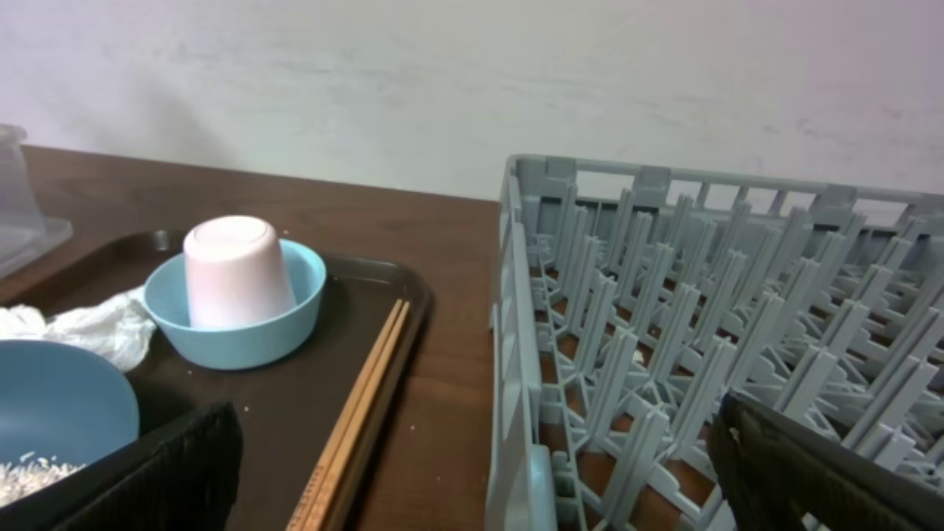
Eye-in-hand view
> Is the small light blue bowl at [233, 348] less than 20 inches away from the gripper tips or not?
Yes.
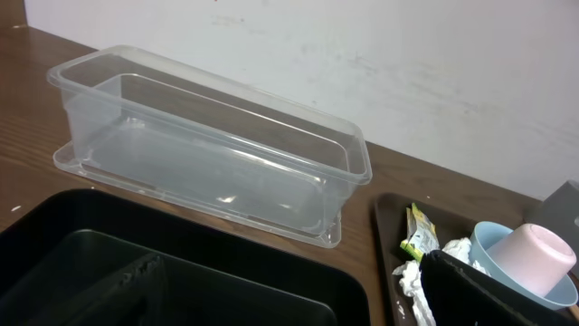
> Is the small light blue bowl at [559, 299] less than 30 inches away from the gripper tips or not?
Yes.
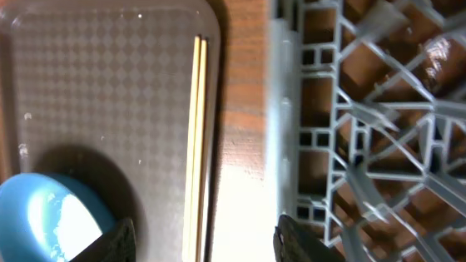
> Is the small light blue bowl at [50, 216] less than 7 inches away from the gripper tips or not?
No.
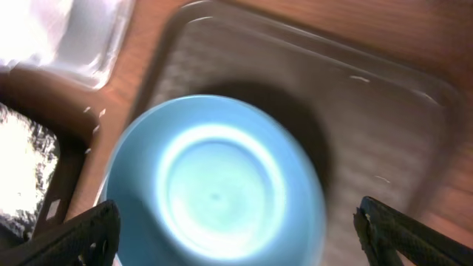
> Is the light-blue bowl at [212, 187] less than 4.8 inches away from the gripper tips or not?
No.
